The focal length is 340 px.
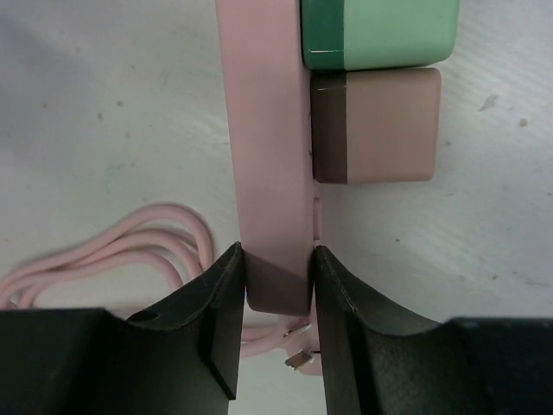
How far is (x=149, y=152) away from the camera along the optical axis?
0.588ft

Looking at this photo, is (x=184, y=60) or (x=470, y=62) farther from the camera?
(x=184, y=60)

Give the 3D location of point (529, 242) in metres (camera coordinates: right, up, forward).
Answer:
(0.106, -0.013, 0.144)

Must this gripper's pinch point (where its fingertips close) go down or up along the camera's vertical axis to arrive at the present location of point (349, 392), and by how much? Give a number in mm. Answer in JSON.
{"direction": "down", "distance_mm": 20}

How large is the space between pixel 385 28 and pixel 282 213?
0.07 m

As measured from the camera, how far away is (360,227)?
16.2 cm

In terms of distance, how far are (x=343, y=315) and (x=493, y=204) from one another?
0.343 feet

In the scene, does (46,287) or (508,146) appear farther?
(46,287)

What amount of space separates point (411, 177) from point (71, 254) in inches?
8.40

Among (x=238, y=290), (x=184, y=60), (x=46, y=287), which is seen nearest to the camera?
(x=238, y=290)

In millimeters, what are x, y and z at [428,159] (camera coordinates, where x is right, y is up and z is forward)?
(52, 19, 122)

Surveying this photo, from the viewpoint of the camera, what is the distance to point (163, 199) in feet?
0.61

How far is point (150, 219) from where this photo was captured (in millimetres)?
194

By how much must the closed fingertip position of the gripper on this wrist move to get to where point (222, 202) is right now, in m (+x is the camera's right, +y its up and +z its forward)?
(-0.030, 0.023, 0.028)

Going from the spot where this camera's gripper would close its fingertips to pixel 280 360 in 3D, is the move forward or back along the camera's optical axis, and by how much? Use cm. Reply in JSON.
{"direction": "forward", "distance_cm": 5.5}

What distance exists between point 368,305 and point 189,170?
0.13m

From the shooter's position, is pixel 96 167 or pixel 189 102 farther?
pixel 96 167

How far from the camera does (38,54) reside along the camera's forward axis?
178 millimetres

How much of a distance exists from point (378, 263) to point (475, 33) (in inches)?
4.06

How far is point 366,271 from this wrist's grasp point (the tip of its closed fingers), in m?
0.05

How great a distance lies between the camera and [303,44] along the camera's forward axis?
0.10m

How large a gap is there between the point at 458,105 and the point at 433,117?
2.7 centimetres

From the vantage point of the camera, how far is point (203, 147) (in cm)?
17.0

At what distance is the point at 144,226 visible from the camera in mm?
197

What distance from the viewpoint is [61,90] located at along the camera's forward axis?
7.13 inches

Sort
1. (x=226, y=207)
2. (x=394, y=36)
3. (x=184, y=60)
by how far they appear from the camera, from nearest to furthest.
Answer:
(x=394, y=36), (x=184, y=60), (x=226, y=207)

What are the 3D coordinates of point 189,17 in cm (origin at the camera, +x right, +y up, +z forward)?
(-4.2, 8.7, 15.1)
